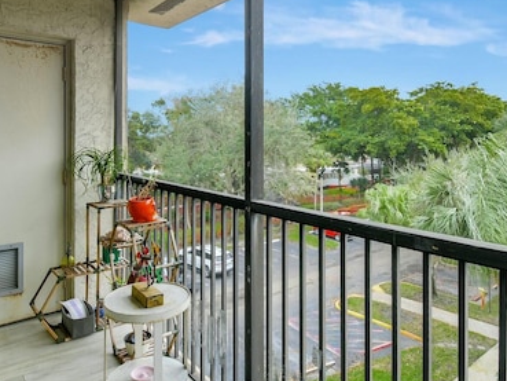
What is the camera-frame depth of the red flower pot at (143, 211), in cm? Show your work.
Opposite edges: (127, 210), (156, 210)
Real span parallel to the image plane ≈ 17.6 cm
Span in pixels = 156 - 127 = 29 px
Focal length ≈ 390 px
Depth = focal length · real span / span in pixels = 390 · 17.6 / 29 = 236.7 cm
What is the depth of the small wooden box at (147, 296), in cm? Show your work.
Opposite edges: (131, 295), (164, 295)
Real span parallel to the image plane ≈ 14.7 cm
Span in pixels = 164 - 131 = 33 px
Depth = focal length · real span / span in pixels = 390 · 14.7 / 33 = 173.7 cm
